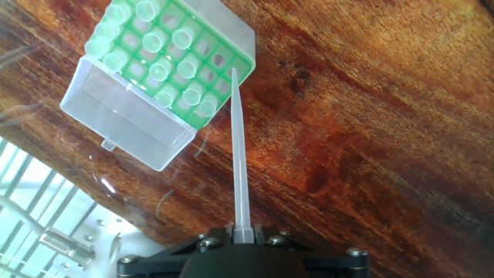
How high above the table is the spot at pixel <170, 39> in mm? 135 millimeters
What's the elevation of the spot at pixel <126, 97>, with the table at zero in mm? 64 millimeters
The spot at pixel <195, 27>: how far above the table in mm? 131 millimeters
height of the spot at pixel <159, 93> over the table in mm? 146 millimeters
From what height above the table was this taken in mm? 414 millimeters
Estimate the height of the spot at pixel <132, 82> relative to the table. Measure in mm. 135 millimeters
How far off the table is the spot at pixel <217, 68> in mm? 133 millimeters
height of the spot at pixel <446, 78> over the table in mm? 0 millimeters
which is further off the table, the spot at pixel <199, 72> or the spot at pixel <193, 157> The spot at pixel <199, 72>
